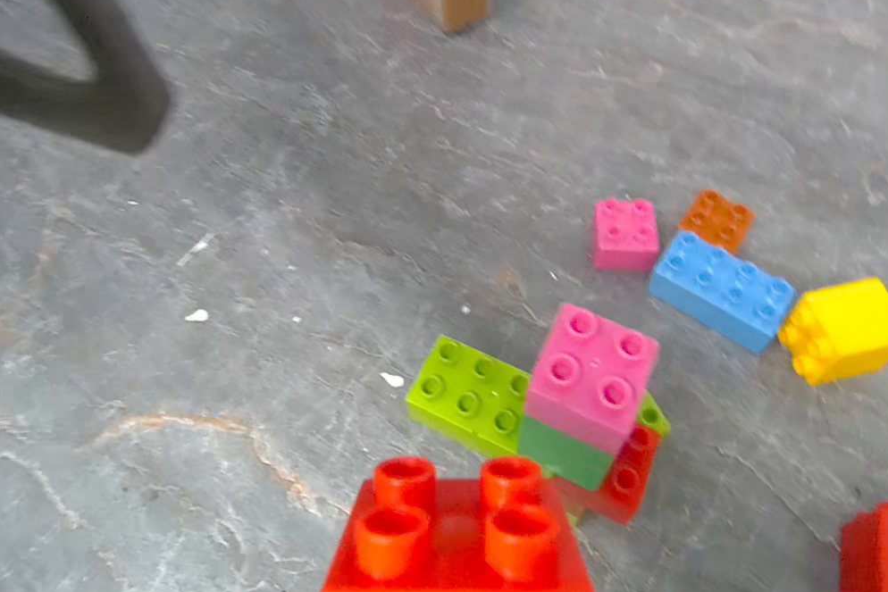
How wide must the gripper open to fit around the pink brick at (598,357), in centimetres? 3.1
